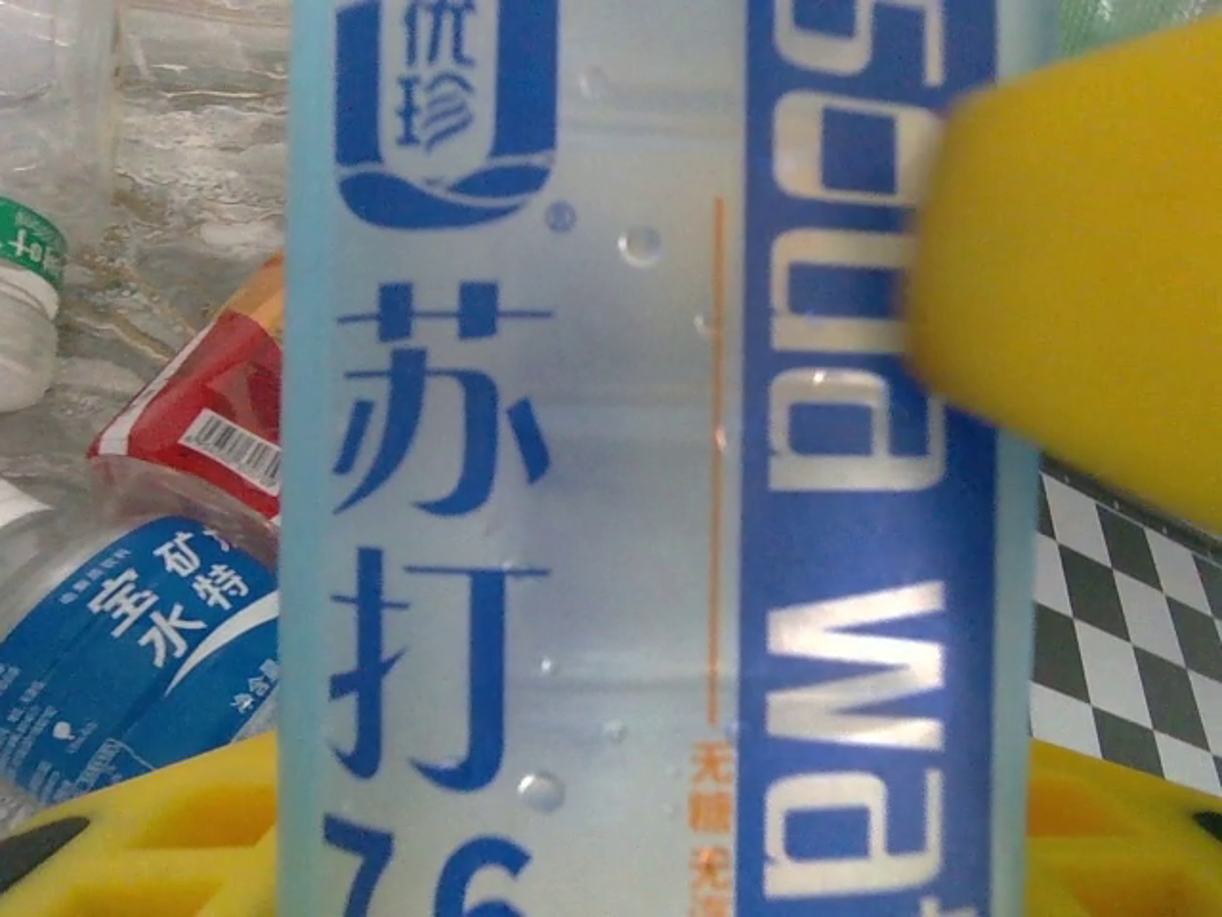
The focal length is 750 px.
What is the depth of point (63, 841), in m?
0.063
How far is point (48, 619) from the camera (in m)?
0.144
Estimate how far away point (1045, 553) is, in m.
0.348
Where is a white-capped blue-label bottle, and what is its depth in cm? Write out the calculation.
Position in the image: (655, 581)
Endpoints: (288, 454), (1034, 462)
Size in the image = sqrt((1034 - 288)**2 + (462 - 454)**2) = 746 px
Real size ~ 4.9 cm
Distance = focal length * real size / size in the image = 750 * 4.9 / 746 = 4.9 cm
